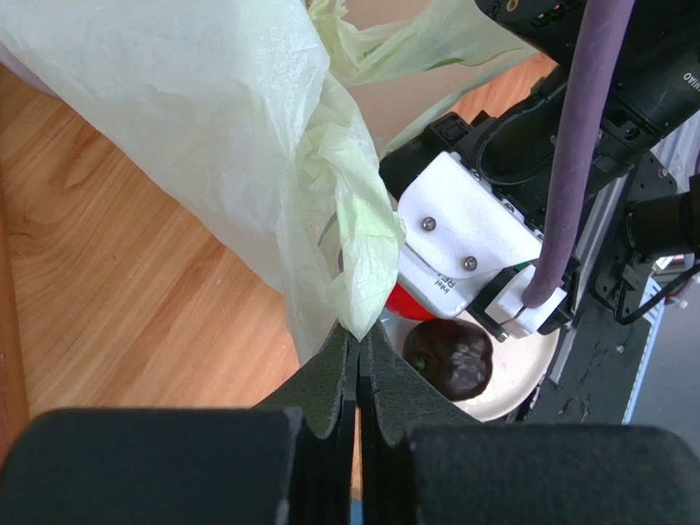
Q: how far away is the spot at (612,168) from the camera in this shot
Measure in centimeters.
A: 20 centimeters
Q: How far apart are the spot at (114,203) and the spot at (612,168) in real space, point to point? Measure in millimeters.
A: 278 millimeters
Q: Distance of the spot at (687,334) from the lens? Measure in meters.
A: 0.54 meters
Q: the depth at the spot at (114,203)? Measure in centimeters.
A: 30 centimeters
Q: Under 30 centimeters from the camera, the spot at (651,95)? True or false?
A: true
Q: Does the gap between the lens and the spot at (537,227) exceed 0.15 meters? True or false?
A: true
